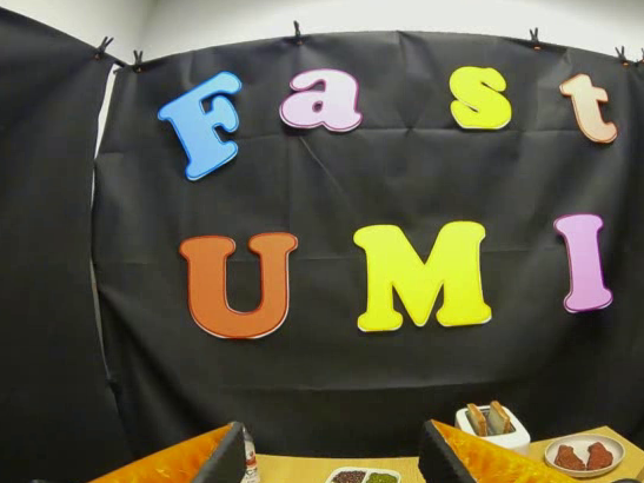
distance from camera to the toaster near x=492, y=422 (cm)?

58.3 cm

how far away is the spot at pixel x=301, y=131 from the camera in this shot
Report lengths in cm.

96.0 cm

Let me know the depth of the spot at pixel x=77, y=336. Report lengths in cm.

82.1 cm

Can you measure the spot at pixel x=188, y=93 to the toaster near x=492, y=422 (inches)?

48.2 in

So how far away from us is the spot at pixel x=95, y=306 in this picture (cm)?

91.9 cm

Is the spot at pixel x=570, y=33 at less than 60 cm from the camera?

No

